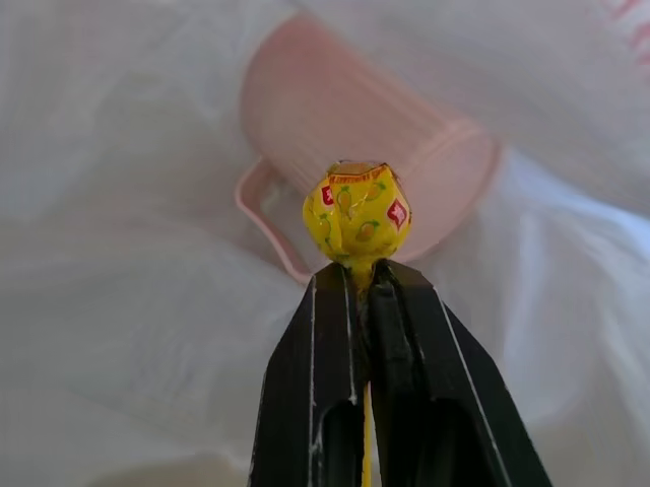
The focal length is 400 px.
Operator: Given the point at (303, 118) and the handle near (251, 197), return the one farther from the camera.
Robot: handle near (251, 197)
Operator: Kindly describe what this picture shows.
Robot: A black gripper holds a lollipop in a yellow wrapper above a pink mug lying on its side on a white, sheet-like material.
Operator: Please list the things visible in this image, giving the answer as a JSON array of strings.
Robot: ["pink mug", "lollipop in a yellow wrapper", "black gripper jaws", "white sheet-like material"]
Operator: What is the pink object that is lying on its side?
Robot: A mug
